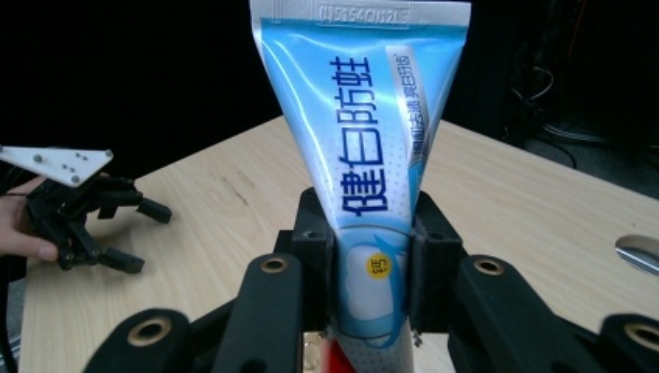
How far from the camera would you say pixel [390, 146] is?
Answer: Around 0.085 m
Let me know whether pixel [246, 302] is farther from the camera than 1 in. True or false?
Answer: True
